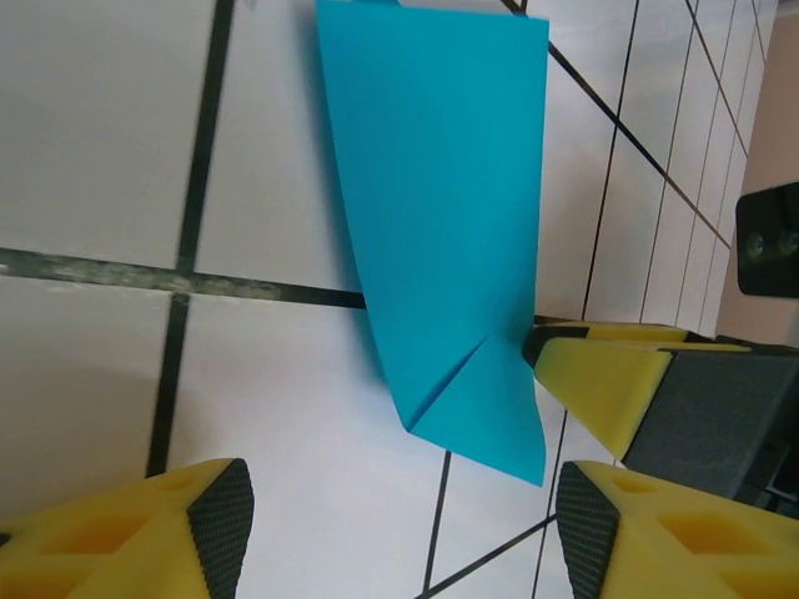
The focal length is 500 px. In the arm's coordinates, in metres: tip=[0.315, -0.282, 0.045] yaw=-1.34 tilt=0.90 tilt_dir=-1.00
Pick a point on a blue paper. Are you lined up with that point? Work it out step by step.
Blue paper: at (433, 90)
Where the gripper would land if lowered straight down: (290, 429)
Gap right in the picture ≈ 0.046 m
Gap up in the picture ≈ 0.082 m
Picture right, in the arm's axes = (cos(yaw), sin(yaw)) = (cos(-1.34), sin(-1.34)) = (0.229, -0.973)
Picture up, in the arm's axes = (-sin(yaw), cos(yaw)) = (0.973, 0.229)
Move = gap right · picture right + gap up · picture up = 0.046 · (0.229, -0.973) + 0.082 · (0.973, 0.229) = (0.090, -0.026) m
New position = tip + move = (0.315, -0.282) + (0.090, -0.026) = (0.405, -0.308) m
Distance to move = √(0.090² + (-0.026)²) = 0.094 m
Lined up (within 0.02 m)? 0.094 ≥ 0.02, so no
